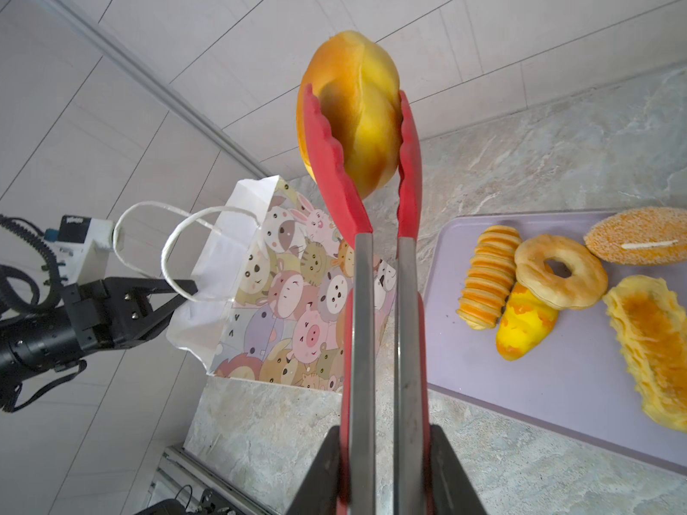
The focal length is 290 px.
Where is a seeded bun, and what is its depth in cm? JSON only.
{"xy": [650, 236], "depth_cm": 31.1}
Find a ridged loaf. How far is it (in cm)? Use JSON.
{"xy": [489, 276], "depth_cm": 40.1}
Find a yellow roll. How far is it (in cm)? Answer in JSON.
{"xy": [525, 329], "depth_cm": 35.6}
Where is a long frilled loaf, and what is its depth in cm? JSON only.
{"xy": [665, 356], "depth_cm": 27.5}
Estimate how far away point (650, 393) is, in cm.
27.2
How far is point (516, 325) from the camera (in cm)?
36.2
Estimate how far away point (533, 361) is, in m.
0.368
